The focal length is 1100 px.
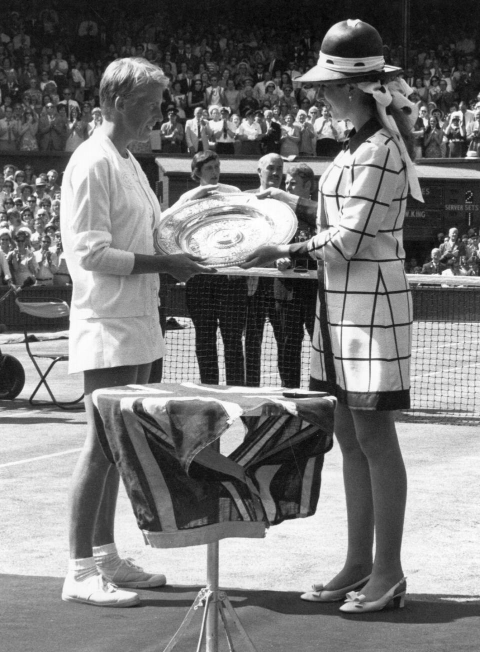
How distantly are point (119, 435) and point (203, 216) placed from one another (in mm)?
1303

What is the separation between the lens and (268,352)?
15.6 m

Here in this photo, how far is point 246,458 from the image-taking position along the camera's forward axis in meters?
3.09

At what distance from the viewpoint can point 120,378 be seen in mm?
3820

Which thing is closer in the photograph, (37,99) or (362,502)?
(362,502)

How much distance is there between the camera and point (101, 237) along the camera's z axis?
367 cm

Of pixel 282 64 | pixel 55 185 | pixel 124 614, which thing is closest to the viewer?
pixel 124 614

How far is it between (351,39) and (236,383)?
14.8 feet

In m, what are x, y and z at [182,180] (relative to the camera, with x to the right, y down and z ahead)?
(-1.20, -3.04, 23.02)

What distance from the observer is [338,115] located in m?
3.83

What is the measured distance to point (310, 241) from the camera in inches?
146

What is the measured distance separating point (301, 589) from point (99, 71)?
25657 mm

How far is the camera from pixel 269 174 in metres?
7.20

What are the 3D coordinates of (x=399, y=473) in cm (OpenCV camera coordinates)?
(54, 50, 372)

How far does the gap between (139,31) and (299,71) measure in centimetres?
522

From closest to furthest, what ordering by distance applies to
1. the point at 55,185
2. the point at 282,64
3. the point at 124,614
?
1. the point at 124,614
2. the point at 55,185
3. the point at 282,64

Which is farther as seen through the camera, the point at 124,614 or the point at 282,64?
the point at 282,64

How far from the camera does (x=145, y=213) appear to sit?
389cm

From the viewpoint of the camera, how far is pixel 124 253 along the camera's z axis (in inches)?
146

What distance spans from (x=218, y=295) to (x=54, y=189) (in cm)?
1412

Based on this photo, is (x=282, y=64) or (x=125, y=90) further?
(x=282, y=64)

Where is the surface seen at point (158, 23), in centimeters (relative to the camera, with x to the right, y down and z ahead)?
(-239, -890, 3234)

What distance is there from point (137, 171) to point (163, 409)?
1.32m
